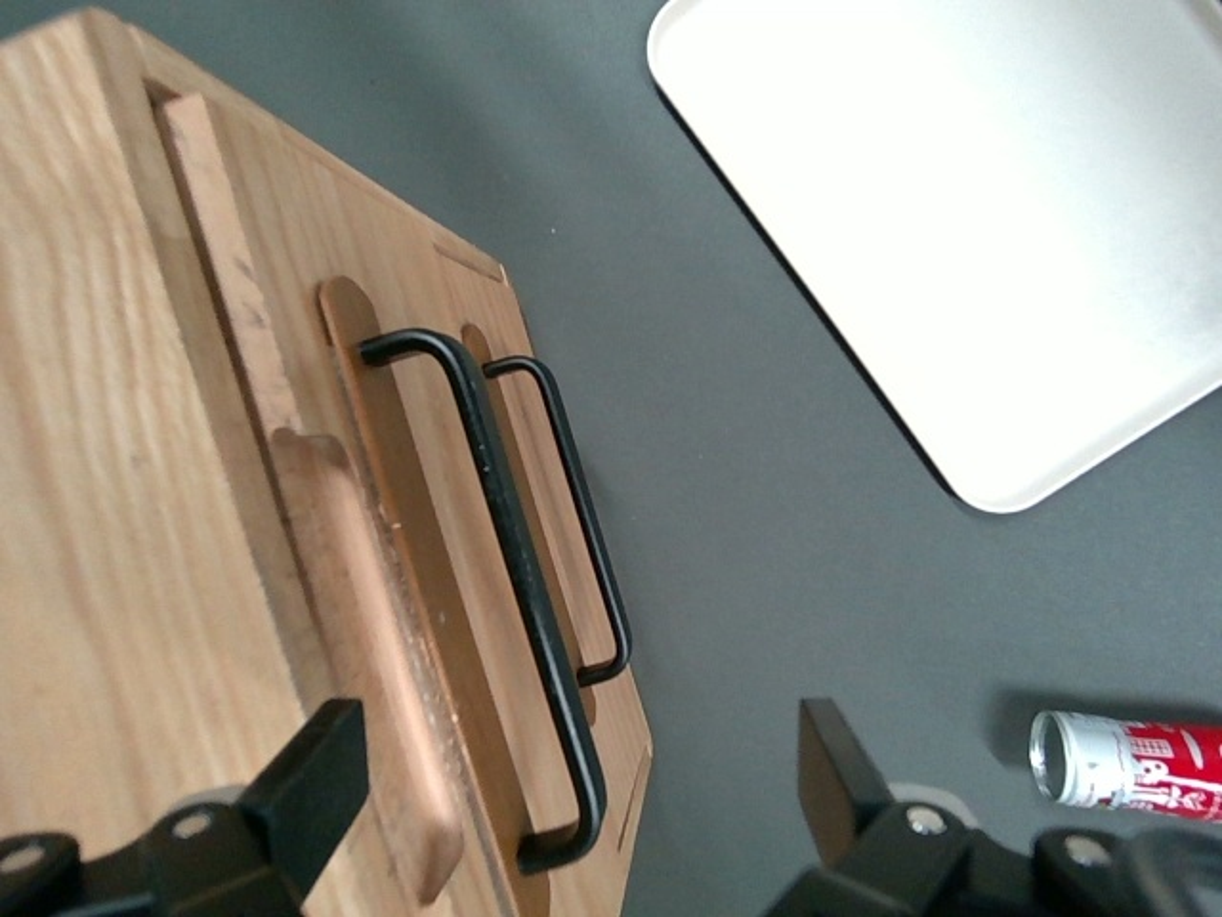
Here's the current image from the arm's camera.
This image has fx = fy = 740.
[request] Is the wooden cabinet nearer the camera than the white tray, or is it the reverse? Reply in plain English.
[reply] The wooden cabinet is the nearer one.
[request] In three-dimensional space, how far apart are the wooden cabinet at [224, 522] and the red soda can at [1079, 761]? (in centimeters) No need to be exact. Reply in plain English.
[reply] The distance is about 47 centimeters.
